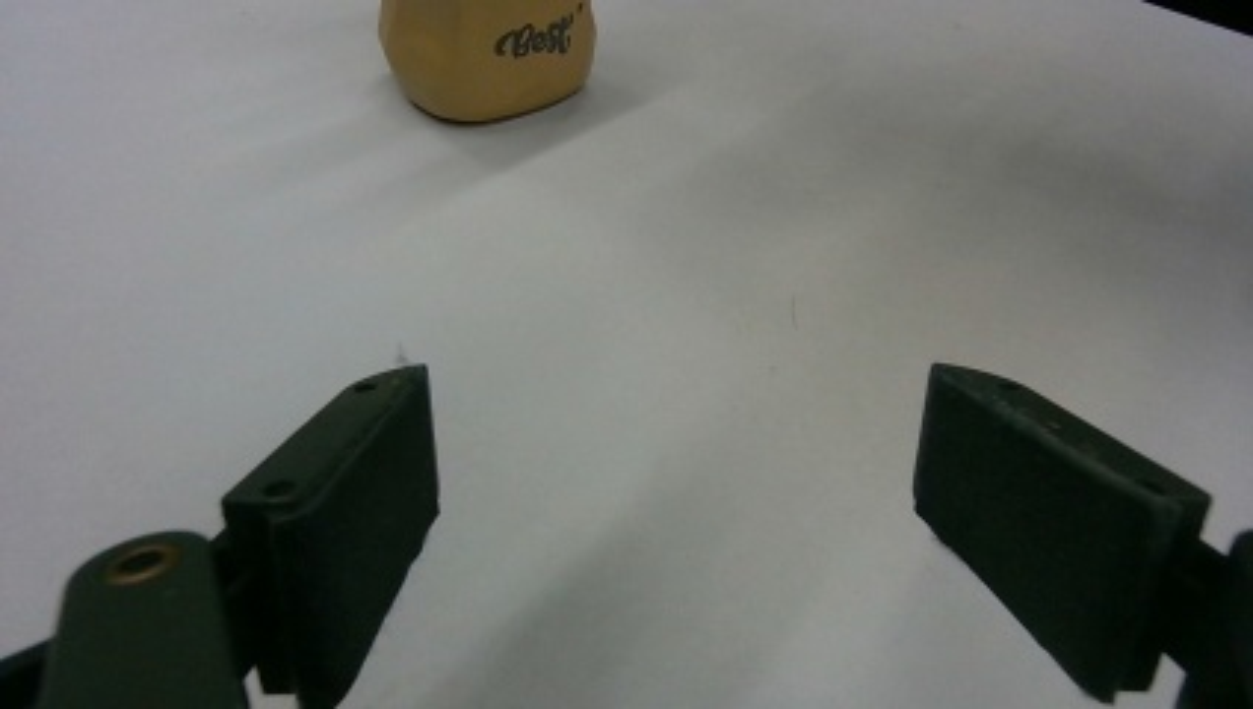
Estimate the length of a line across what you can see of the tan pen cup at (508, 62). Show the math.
Real size ≈ 7.9 cm
Opposite edges: (388, 62), (592, 62)
Size in the image = 592 - 388 = 204 px
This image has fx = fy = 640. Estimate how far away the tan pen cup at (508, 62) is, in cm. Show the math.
Depth = focal length × real size / size in the image = 640 × 7.9 / 204 = 24.8 cm
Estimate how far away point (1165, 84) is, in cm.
36.3
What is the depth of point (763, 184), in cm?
25.0
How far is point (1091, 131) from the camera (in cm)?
31.4
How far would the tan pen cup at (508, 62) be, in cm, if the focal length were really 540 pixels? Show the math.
Depth = focal length × real size / size in the image = 540 × 7.9 / 204 = 20.9 cm
